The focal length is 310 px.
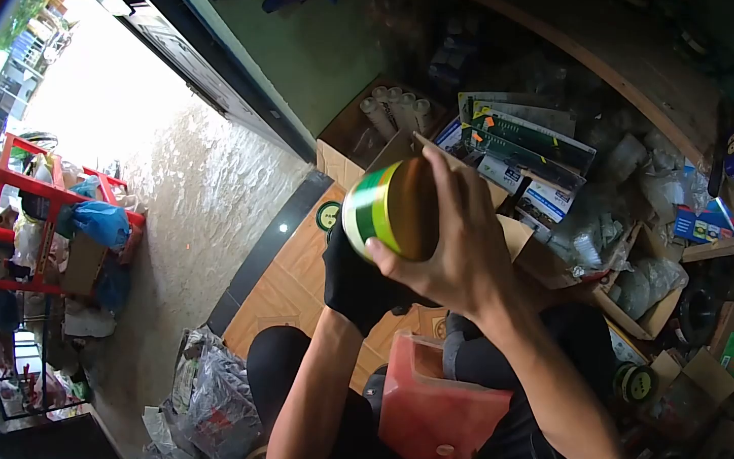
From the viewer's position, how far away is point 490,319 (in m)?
0.258

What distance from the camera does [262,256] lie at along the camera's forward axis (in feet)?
3.527

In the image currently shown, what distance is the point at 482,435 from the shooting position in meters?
0.440

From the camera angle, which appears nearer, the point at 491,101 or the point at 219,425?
the point at 491,101

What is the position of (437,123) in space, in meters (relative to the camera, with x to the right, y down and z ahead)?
(0.186, -0.301, 0.826)

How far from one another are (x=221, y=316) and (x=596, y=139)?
1355 mm

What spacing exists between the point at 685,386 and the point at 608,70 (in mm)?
925

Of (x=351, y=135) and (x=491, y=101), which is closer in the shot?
(x=491, y=101)

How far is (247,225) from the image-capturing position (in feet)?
3.799

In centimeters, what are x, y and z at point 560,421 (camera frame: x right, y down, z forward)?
(19.2, 19.7, 23.0)

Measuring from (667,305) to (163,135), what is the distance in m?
2.309

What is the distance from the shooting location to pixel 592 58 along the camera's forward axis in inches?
15.80

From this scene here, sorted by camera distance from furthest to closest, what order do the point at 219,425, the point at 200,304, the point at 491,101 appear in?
the point at 200,304
the point at 219,425
the point at 491,101

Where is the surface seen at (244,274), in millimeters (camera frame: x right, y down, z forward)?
(-452, 152, 1076)

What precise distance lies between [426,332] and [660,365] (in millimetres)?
749

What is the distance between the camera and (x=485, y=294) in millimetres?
257

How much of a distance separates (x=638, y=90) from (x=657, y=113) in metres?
0.056

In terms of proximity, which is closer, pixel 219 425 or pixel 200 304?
pixel 219 425

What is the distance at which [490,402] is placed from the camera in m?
0.446

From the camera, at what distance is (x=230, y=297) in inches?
41.68

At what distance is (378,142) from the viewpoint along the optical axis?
3.269 feet

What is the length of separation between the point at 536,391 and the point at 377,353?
730 millimetres

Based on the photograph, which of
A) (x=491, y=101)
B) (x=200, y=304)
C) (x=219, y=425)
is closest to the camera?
(x=491, y=101)
